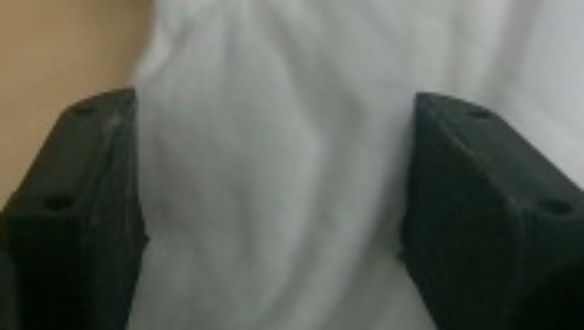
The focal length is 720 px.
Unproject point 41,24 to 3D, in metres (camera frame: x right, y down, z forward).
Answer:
(-0.053, -0.030, 0.145)

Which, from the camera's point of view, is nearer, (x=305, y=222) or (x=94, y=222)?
(x=94, y=222)

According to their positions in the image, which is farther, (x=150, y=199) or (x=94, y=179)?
(x=150, y=199)

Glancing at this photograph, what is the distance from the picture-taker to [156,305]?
0.101 metres

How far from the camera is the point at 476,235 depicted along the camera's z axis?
0.083m

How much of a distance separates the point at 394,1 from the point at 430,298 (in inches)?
2.03

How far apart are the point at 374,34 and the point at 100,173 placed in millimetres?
56

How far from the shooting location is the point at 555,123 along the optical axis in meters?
0.117

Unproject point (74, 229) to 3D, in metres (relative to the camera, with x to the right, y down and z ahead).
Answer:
(-0.022, 0.006, 0.071)

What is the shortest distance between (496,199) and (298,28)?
2.00 inches

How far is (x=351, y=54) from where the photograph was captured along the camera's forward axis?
0.114 m

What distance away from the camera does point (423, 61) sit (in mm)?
119

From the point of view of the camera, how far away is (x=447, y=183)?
9.1 cm

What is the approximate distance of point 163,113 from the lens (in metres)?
0.110

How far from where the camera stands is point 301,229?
0.103 m

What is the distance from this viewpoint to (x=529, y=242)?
0.074m

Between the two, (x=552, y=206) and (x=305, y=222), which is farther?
(x=305, y=222)

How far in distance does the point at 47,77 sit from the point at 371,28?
66 mm

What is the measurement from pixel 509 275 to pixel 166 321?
0.048 meters

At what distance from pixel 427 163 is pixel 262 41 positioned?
0.035m

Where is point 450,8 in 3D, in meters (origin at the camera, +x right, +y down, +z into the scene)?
(0.027, -0.027, 0.125)
